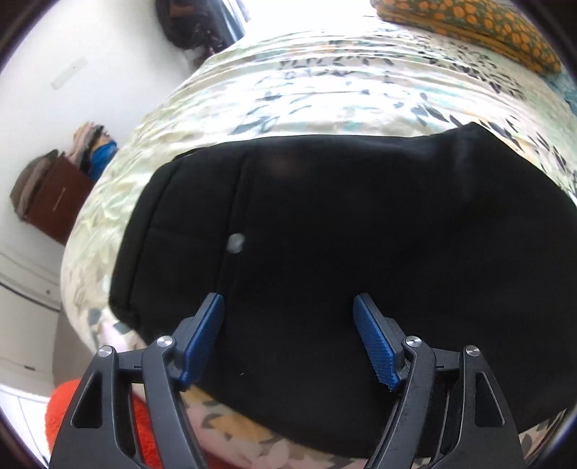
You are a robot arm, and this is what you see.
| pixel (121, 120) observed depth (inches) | 47 |
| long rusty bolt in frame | No |
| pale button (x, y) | (236, 243) |
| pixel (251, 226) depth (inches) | 5 |
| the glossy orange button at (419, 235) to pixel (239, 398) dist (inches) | Not found |
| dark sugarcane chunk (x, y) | No dark sugarcane chunk in view |
